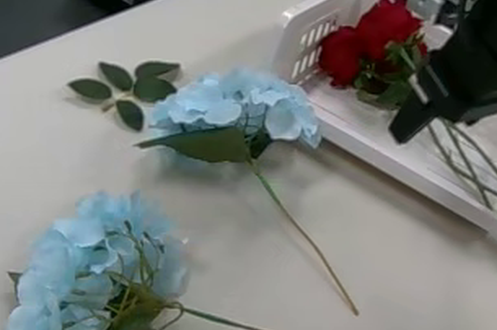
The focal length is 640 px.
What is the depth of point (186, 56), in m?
0.82
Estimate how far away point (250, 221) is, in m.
0.62
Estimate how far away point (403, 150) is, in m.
0.81
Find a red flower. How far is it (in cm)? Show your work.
Position in the image: (341, 56)
Edge pixels: (337, 84), (343, 28)
Size in the image = sqrt((343 - 337)^2 + (84 - 28)^2) = 56 px
Actual size ≈ 7.6 cm
Depth = focal length * actual size / size in the image = 640 * 7.6 / 56 = 86.9 cm
